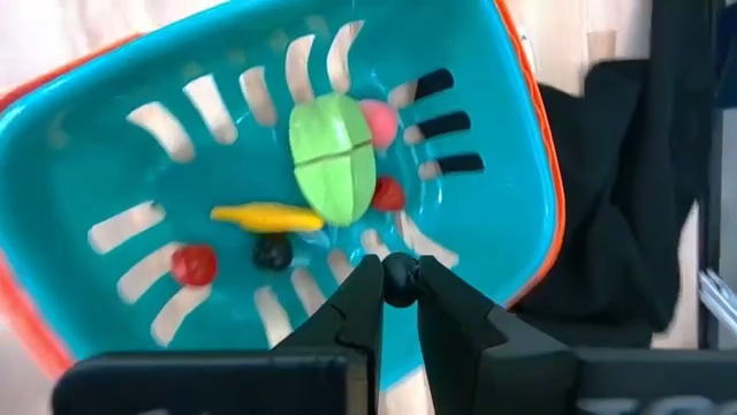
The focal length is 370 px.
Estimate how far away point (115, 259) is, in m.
0.181
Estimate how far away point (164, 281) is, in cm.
21.3
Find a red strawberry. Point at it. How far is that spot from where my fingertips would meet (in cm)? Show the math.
Where the fingertips would meet: pixel (405, 276), depth ≈ 11.0 cm
Red strawberry: pixel (387, 202), depth ≈ 24.3 cm
Forward = object depth - fingertip depth = 24.3 - 11.0 = 13.3 cm
Right of the fingertips ≈ 0.1 cm
Down from the fingertips ≈ -2.5 cm
Straight-line distance = √(forward² + right² + down²) = √(13.3² + 0.1² + (-2.5)²) = 13.5 cm
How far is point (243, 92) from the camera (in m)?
0.218
